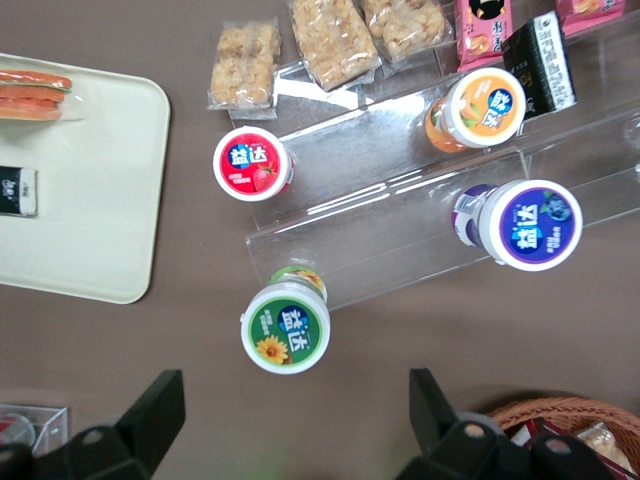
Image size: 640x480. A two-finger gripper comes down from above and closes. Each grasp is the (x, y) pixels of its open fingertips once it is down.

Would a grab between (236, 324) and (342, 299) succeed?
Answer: Yes

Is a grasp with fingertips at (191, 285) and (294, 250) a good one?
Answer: No

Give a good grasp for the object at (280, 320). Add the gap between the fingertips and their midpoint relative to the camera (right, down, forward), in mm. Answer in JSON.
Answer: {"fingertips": [[234, 298], [342, 333]], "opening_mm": 78, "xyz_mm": [-24, 52, 264]}

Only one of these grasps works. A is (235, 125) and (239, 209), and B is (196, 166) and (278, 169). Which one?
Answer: A

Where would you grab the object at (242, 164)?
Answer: [[241, 210], [274, 123]]

